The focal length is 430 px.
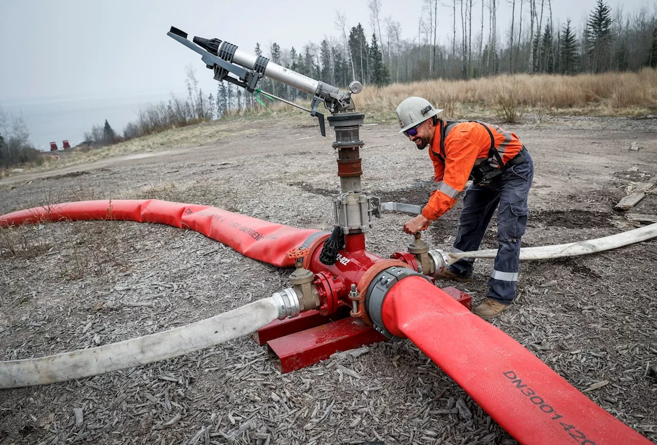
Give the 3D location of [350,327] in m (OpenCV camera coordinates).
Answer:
(0.15, 0.72, 2.92)

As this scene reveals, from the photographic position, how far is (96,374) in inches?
86.8

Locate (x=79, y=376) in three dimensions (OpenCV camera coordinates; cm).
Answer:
(-128, 79, 220)

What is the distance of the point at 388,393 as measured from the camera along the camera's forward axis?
2473 millimetres

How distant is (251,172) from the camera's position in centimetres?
917

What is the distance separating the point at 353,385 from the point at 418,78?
1948 inches

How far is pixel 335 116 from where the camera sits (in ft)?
9.05

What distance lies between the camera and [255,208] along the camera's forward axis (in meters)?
6.35

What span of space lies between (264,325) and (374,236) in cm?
267

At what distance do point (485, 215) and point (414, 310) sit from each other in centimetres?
163

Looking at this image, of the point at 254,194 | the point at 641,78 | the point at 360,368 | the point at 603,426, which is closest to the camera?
the point at 603,426

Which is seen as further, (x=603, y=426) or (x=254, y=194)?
(x=254, y=194)

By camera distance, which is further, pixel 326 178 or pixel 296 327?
pixel 326 178

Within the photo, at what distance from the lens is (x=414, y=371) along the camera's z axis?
2.63 metres

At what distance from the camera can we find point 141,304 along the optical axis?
3762 mm

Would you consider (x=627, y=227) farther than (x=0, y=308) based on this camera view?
Yes

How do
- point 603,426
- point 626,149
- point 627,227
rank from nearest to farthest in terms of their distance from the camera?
point 603,426 → point 627,227 → point 626,149

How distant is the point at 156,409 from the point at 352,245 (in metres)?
1.60

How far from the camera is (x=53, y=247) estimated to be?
5.33m

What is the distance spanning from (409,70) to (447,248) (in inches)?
2436

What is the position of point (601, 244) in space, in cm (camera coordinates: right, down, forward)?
(259, 21, 405)

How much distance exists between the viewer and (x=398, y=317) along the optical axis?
8.04ft

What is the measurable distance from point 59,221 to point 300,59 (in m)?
49.5
